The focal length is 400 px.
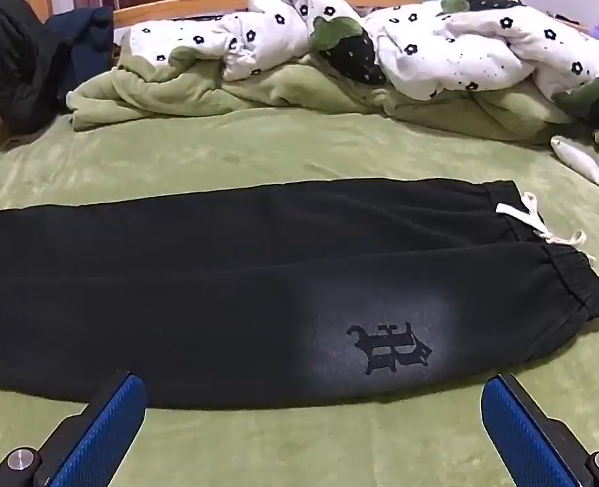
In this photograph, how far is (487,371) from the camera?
32.2 centimetres

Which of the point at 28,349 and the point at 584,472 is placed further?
the point at 28,349

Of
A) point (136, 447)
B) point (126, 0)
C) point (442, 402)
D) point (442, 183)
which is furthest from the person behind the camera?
point (126, 0)

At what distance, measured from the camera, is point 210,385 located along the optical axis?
0.319 m

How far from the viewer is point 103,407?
0.297 feet

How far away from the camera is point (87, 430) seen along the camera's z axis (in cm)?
7.9

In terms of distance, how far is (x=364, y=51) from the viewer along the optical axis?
2.471 feet

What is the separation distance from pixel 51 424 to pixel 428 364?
34.8 centimetres

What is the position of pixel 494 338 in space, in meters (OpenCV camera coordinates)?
(0.185, 0.089, 0.339)

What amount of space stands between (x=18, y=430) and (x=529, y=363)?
0.499m

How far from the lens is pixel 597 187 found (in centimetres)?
60.4

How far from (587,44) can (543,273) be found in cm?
54.5

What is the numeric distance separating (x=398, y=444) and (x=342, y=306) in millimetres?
139

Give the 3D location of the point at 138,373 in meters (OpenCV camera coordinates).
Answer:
(-0.147, 0.116, 0.326)

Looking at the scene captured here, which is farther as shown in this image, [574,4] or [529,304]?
[574,4]

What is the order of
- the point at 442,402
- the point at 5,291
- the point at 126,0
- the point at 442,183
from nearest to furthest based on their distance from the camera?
the point at 442,402
the point at 5,291
the point at 442,183
the point at 126,0

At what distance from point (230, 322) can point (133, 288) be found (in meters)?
0.125

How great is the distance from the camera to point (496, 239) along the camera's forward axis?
0.449 m

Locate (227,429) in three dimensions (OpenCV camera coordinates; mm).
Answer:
(-59, 151, 296)

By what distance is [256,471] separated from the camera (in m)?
0.268

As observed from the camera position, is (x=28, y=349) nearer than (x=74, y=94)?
Yes

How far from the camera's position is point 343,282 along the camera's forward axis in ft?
1.285

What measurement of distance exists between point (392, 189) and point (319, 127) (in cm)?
28.6
